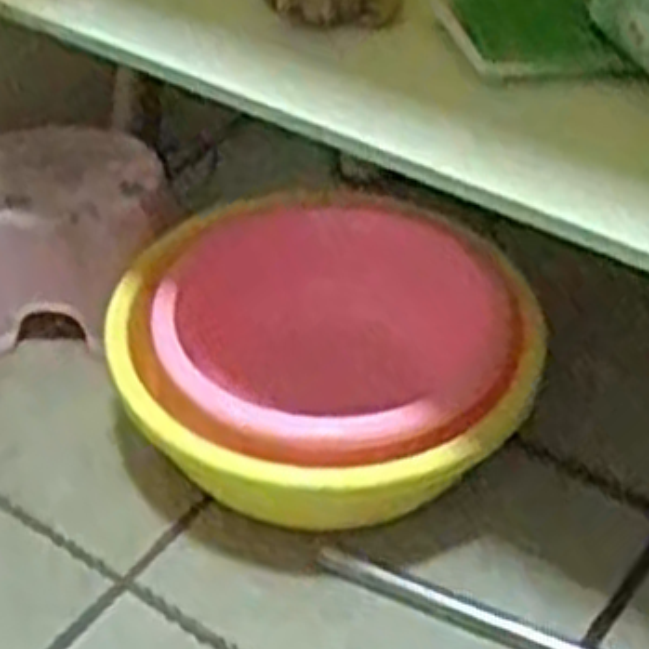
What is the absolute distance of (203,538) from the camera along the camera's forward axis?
109.2cm

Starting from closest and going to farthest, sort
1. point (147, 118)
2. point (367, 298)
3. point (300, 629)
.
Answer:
point (300, 629)
point (367, 298)
point (147, 118)

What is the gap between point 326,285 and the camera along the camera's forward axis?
115.0 cm

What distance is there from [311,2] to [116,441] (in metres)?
0.44

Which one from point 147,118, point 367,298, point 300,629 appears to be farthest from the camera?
point 147,118

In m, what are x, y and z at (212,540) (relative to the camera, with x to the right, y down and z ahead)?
(-0.088, 0.170, 1.094)

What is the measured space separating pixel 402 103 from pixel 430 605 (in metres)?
0.37

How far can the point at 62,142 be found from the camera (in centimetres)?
120.7

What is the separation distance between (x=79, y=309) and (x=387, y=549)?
1.185 feet

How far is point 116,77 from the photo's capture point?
4.370 feet

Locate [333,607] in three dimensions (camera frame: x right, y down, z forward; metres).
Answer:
(0.006, 0.211, 1.046)

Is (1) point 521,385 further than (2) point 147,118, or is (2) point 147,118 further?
(2) point 147,118

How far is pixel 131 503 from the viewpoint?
1.16m

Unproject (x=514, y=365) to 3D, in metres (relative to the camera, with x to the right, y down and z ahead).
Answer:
(0.140, 0.030, 1.052)

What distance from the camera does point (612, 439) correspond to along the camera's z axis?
3.533 ft

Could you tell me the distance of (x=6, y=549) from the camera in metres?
1.07

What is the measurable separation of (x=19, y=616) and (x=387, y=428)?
1.005 ft

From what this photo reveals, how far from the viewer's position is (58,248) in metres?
1.19

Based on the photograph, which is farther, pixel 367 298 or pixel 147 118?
pixel 147 118

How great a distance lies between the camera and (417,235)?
1.16m

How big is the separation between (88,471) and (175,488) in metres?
0.08

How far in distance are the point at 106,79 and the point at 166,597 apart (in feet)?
1.76
